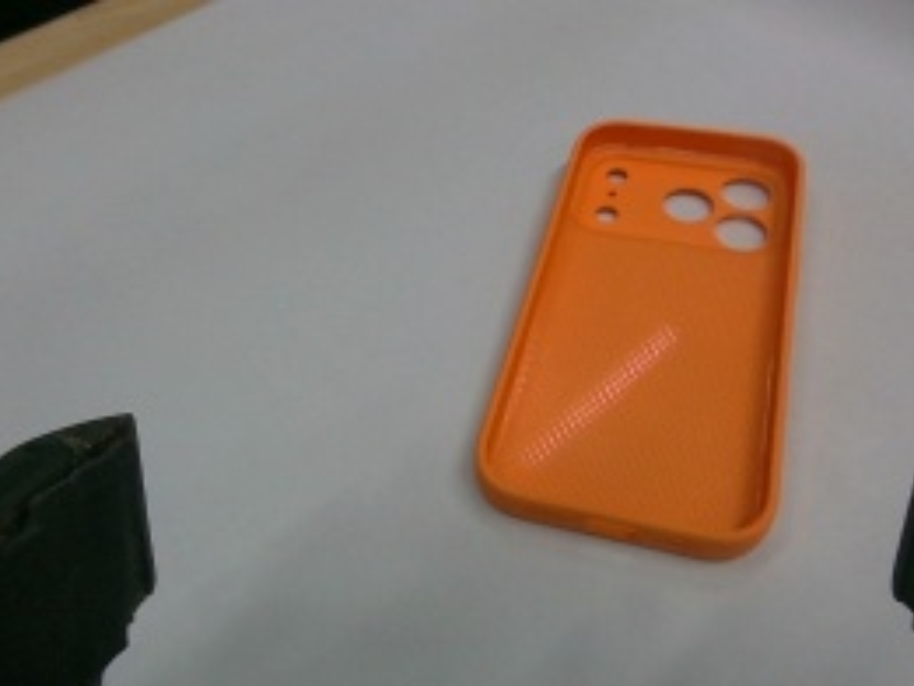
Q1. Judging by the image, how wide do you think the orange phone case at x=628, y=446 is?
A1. approximately 0.076 m

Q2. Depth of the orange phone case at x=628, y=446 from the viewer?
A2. approximately 0.203 m

